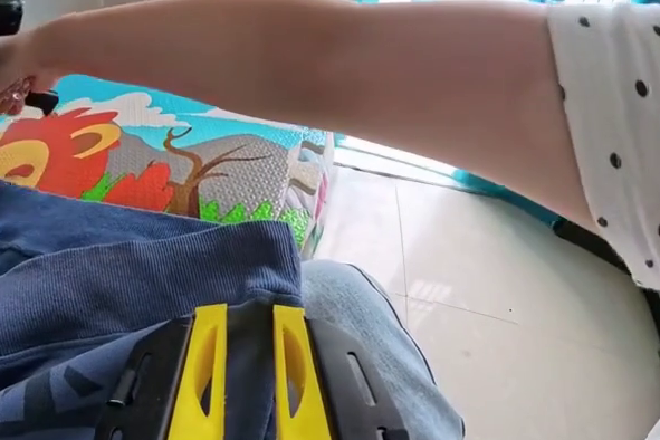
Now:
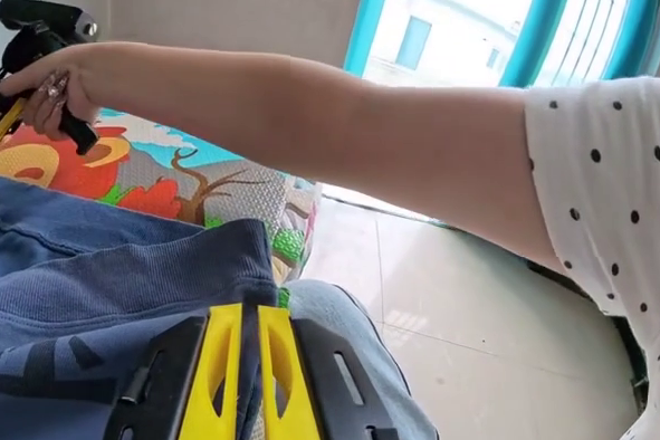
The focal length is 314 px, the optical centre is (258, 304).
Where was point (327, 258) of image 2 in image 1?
[345, 230]
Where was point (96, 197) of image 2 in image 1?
[83, 190]
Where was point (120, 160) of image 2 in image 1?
[110, 147]
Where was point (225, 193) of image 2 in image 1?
[221, 173]
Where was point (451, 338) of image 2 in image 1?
[477, 309]
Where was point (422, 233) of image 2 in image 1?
[445, 199]
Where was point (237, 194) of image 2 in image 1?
[234, 174]
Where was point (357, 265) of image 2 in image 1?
[378, 235]
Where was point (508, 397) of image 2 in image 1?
[536, 369]
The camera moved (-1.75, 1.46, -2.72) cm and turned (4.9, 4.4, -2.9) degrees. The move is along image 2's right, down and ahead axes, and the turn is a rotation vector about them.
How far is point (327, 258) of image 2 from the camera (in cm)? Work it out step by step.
Same point in image 1: (345, 230)
Lens distortion: small
Without the rotation = (345, 230) rotated by (-4.9, -4.4, 2.9) degrees = (321, 263)
Disparity in x = 321 − 327 = -6 px, too small to triangulate
Depth ≈ 140.0 cm
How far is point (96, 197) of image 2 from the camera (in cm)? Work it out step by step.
Same point in image 1: (83, 190)
Lens distortion: too large to triangulate
Depth ≈ 30.8 cm
